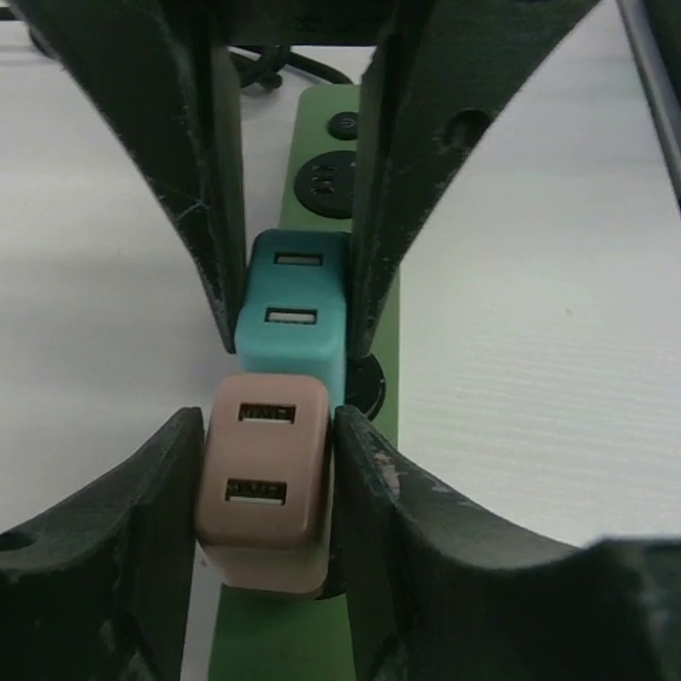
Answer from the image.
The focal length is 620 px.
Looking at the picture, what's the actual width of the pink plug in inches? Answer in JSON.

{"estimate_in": 1.1}

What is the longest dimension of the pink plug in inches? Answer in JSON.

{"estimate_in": 1.9}

